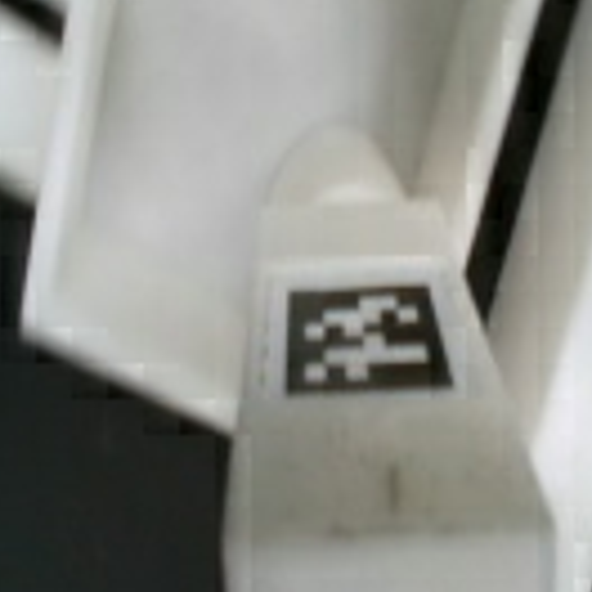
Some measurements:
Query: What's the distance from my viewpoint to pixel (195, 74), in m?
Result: 0.146 m.
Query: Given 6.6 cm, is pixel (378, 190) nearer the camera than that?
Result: No.
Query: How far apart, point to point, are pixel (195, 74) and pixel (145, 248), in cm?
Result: 2.4 cm.
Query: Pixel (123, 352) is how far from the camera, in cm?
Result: 13.0 cm.
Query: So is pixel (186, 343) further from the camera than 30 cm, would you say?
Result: No.
